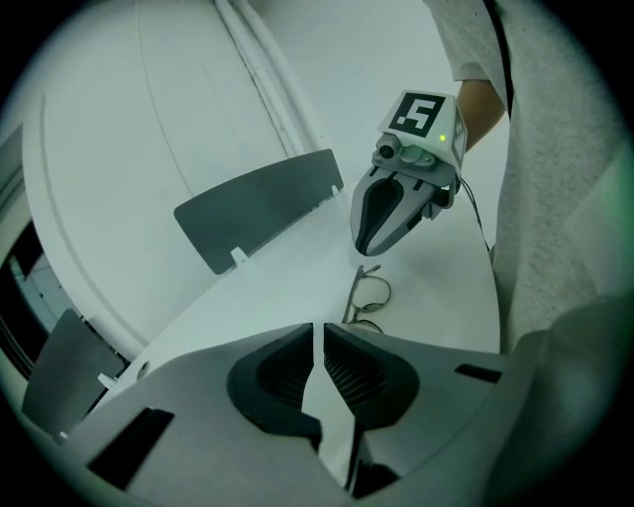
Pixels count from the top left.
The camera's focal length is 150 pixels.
Operator: How far away from the viewer does point (408, 320) sit? Reply in plain English.
Robot: Relative to the camera, point (408, 320) sits at a depth of 5.7 in.
Operator: Of point (221, 254) and point (412, 130), which has the smaller depth? Reply in plain English.
Robot: In the comparison between point (221, 254) and point (412, 130), the closer to the camera is point (412, 130).
Operator: Find the distance between point (366, 291) and the camera. Reply in plain English.
Robot: The estimated depth of point (366, 291) from the camera is 8.0 in.
Operator: I want to know how far point (274, 169) is from the camera. Reply in plain English.
Robot: Point (274, 169) is at a depth of 20.6 in.
Operator: Checking: how far is point (183, 309) from my camera right now? Reply in plain English.
Robot: Point (183, 309) is at a depth of 16.3 in.
Operator: If I'm looking through this camera, how far away is point (411, 208)? Reply in plain English.
Robot: Point (411, 208) sits 5.5 in from the camera.
